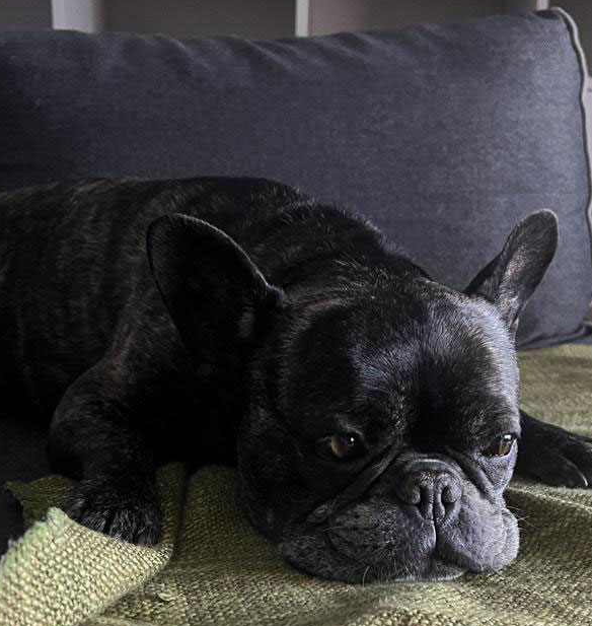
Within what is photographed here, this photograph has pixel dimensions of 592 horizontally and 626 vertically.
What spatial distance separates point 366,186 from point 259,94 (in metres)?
0.22

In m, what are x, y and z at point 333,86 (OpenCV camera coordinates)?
(0.06, -0.36, 1.48)

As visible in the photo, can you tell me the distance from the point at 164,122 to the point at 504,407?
2.59 feet

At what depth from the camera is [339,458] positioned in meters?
0.88

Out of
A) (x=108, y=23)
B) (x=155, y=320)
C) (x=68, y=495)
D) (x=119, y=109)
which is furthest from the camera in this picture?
(x=108, y=23)

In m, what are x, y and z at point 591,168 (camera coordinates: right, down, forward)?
(0.54, -0.26, 1.66)

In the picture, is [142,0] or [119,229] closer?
[119,229]

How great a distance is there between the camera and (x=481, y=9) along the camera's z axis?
2471 millimetres

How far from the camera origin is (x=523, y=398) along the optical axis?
1.27 meters

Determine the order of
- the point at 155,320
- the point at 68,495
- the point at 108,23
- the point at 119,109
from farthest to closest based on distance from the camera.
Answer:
the point at 108,23 > the point at 119,109 > the point at 155,320 > the point at 68,495

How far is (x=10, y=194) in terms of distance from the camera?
1462 millimetres

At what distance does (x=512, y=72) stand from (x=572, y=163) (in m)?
0.19

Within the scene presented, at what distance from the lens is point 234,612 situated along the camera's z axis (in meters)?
0.67

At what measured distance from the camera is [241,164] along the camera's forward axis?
4.75 ft

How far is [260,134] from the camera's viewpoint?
57.1 inches

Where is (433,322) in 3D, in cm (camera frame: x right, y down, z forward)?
(14, 1, 93)

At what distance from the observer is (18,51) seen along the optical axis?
4.85 ft

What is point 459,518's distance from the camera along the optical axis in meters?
0.80

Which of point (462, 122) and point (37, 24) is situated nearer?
point (462, 122)

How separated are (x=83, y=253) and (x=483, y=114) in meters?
0.67

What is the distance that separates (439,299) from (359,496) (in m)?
0.25

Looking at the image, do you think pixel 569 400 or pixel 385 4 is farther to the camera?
pixel 385 4

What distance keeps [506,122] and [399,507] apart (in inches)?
34.4
